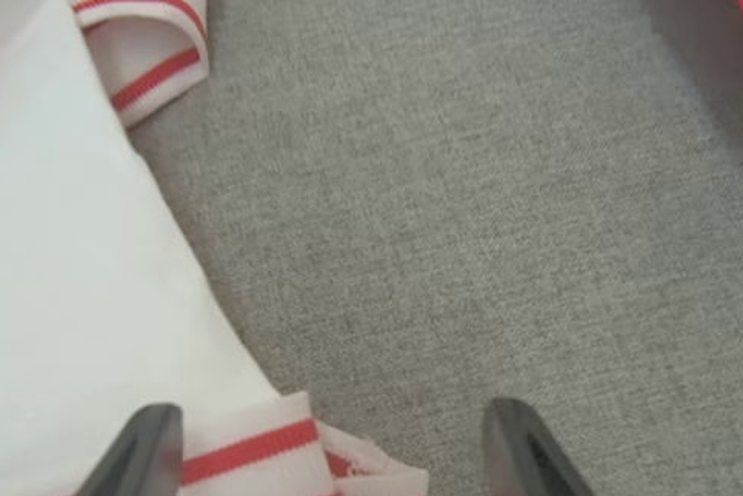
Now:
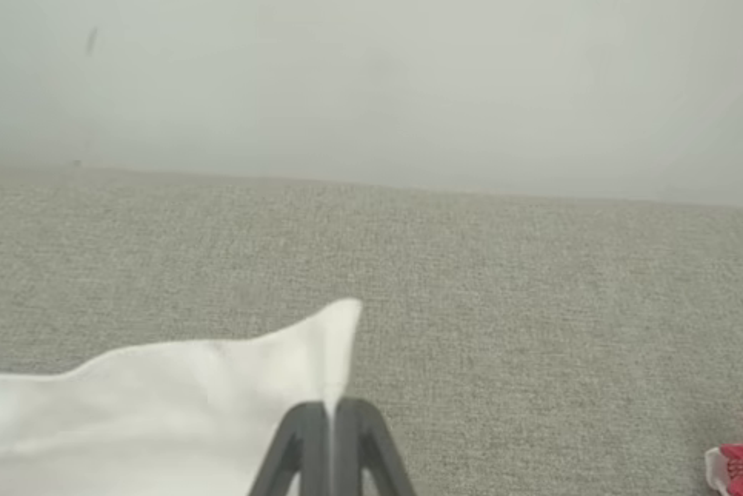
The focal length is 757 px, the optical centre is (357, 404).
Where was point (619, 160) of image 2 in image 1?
out of view
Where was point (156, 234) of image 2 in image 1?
out of view
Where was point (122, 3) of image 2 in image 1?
out of view
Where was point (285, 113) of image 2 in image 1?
out of view
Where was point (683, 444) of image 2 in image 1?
out of view
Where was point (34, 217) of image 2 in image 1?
out of view
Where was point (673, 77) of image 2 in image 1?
out of view
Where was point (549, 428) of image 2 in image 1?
out of view
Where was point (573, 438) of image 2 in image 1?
out of view
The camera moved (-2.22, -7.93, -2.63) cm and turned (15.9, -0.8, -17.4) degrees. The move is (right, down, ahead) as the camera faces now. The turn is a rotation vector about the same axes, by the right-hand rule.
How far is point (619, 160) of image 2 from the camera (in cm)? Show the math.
In image 1: out of view, so can't triangulate
Estimated depth ≈ 50.7 cm
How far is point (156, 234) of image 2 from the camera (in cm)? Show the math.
In image 1: out of view, so can't triangulate
Estimated depth ≈ 33.1 cm
